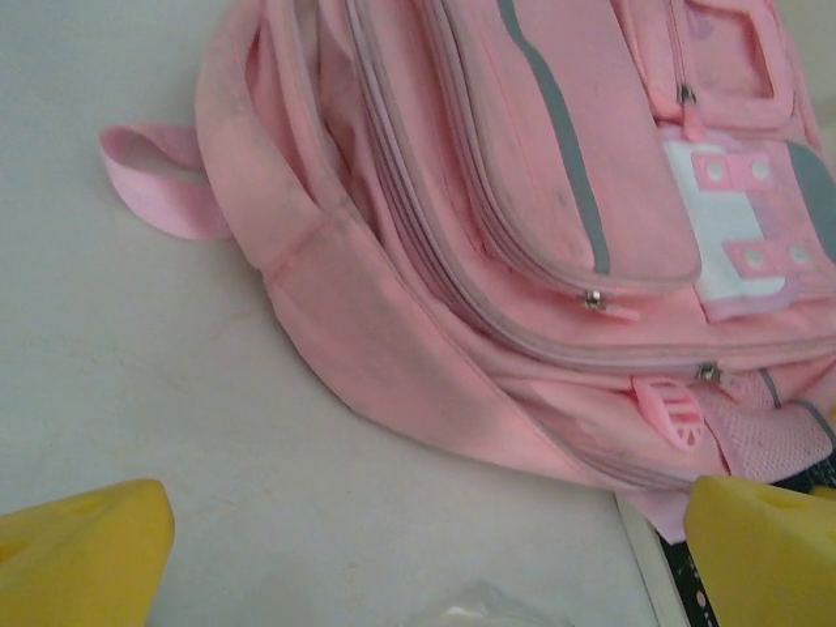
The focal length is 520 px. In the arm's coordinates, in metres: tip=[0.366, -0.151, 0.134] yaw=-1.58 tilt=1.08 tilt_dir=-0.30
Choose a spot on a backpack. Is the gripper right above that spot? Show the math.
Backpack: at (523, 196)
Where the gripper would land: (276, 556)
Gap right in the image ≈ 0.061 m
Gap up in the image ≈ 0.128 m
Image right, in the arm's axes = (cos(yaw), sin(yaw)) = (cos(-1.58), sin(-1.58)) = (-0.009, -1.000)
Image up, in the arm's axes = (-sin(yaw), cos(yaw)) = (1.000, -0.009)
Move = gap right × image right + gap up × image up = 0.061 × (-0.009, -1.000) + 0.128 × (1.000, -0.009) = (0.127, -0.062) m
New position = tip + move = (0.366, -0.151) + (0.127, -0.062) = (0.493, -0.213) m
Length of the move = √(0.127² + (-0.062)²) = 0.141 m
Lined up (within 0.02 m)? 0.141 ≥ 0.02, so no
